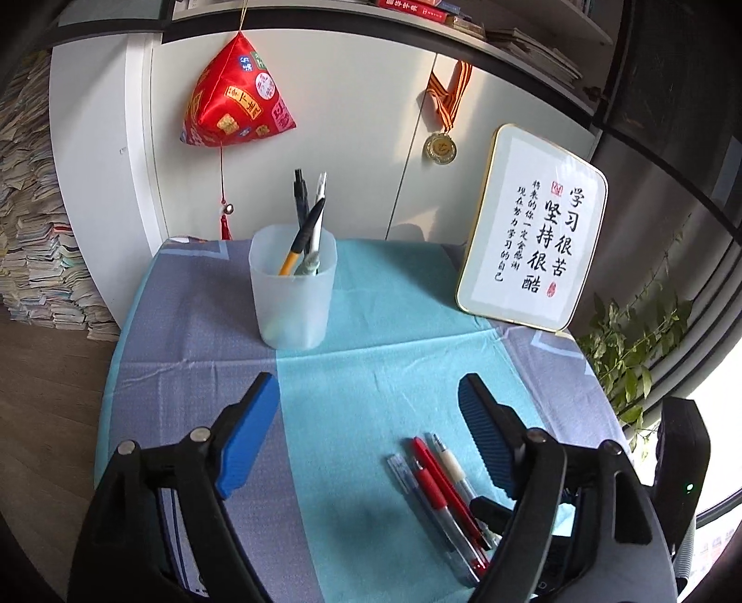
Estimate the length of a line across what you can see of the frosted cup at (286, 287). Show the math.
True size: about 6.4 cm
Edge pixels: (252, 285), (332, 290)
Size in the image = sqrt((332 - 252)^2 + (290 - 285)^2) = 80 px
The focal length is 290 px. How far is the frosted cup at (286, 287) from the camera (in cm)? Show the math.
Depth = focal length * true size / size in the image = 290 * 6.4 / 80 = 23.2 cm
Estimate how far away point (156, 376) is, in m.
0.197
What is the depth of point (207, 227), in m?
0.531
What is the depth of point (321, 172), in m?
0.508
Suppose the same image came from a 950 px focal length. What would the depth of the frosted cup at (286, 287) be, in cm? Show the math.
Depth = focal length * true size / size in the image = 950 * 6.4 / 80 = 76.0 cm
